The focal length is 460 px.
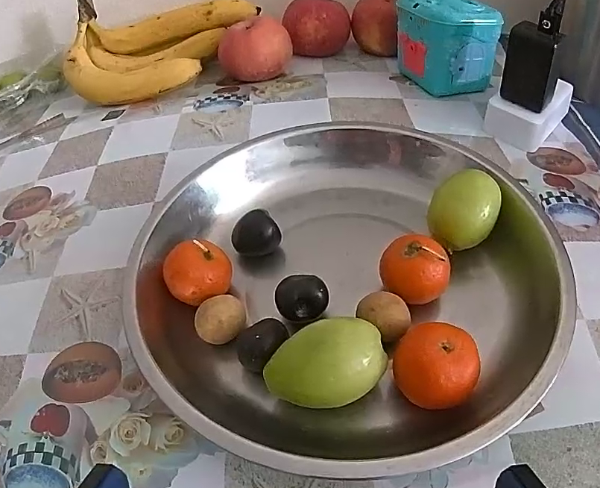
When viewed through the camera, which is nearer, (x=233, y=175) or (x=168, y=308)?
(x=168, y=308)

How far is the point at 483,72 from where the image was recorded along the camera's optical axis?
0.385m

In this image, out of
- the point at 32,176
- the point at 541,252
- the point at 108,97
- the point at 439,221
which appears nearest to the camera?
the point at 541,252

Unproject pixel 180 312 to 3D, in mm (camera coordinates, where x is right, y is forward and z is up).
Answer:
(-64, 236, -35)

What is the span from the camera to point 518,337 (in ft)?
0.687

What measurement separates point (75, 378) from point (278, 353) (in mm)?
122

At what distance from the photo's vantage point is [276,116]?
38.4cm

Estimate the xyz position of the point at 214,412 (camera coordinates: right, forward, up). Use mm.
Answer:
(-37, 181, -70)

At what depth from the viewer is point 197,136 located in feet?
1.223

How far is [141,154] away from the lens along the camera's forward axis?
0.366m

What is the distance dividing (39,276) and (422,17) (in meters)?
0.362

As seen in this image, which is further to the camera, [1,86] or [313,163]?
[1,86]

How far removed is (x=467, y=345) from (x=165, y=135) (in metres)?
0.306

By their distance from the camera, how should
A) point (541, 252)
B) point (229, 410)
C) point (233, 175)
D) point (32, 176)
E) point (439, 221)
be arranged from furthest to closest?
point (32, 176), point (233, 175), point (439, 221), point (541, 252), point (229, 410)

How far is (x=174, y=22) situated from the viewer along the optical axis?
0.451m

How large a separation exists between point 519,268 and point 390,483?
139 mm

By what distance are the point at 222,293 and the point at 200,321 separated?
0.92 inches

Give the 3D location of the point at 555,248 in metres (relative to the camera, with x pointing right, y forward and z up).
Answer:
(0.135, 0.217, 0.003)

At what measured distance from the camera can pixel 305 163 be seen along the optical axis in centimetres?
31.0

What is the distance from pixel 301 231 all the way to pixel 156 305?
0.331 feet

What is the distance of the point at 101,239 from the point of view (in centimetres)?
30.1

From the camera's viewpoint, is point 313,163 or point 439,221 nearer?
point 439,221

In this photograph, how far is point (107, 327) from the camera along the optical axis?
0.247 m
